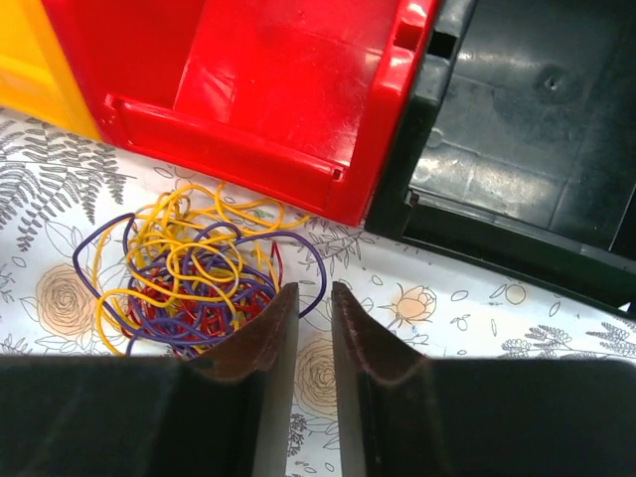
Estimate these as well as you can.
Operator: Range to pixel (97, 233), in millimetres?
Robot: 206 mm
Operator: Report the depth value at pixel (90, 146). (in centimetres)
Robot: 21 cm
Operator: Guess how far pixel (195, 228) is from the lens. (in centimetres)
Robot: 20 cm
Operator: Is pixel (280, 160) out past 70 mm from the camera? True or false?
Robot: true
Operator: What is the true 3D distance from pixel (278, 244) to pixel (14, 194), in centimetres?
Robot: 15 cm
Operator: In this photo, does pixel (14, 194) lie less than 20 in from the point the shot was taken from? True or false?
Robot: true
